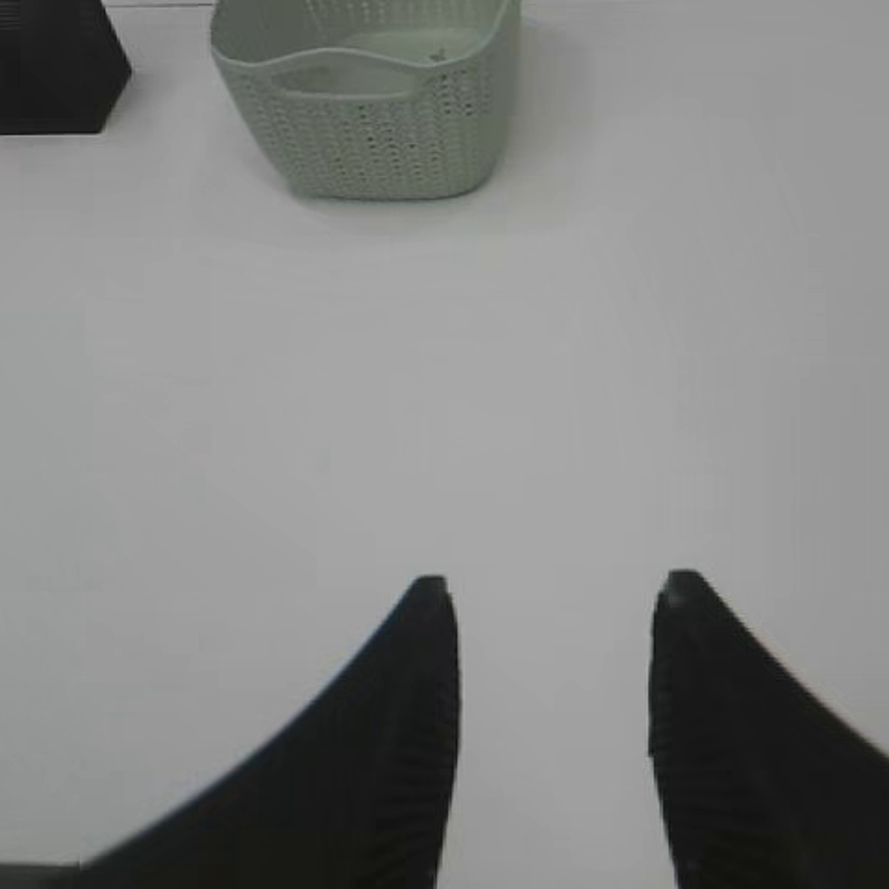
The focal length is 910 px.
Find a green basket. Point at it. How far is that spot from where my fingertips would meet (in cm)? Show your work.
Where the fingertips would meet: at (548, 600), depth ≈ 12.1 cm
Green basket: at (371, 121), depth ≈ 46.4 cm
Forward = object depth - fingertip depth = 46.4 - 12.1 = 34.3 cm
Right of the fingertips ≈ -9.3 cm
Down from the fingertips ≈ -17.2 cm
Total distance = √(forward² + right² + down²) = √(34.3² + (-9.3)² + (-17.2)²) = 39.5 cm
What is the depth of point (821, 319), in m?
0.452
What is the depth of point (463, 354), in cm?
44.7
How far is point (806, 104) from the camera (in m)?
0.559
